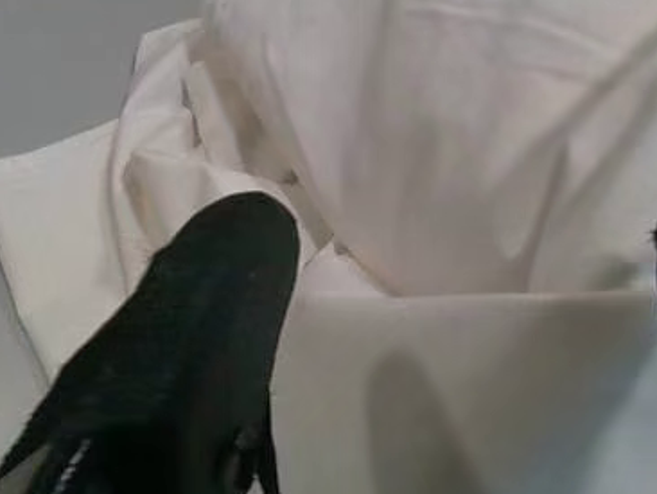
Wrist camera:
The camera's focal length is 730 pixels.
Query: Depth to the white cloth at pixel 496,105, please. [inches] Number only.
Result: 7.0
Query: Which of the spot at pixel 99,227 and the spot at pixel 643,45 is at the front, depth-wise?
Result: spot at pixel 643,45
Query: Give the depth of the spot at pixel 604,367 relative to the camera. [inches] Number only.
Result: 4.6
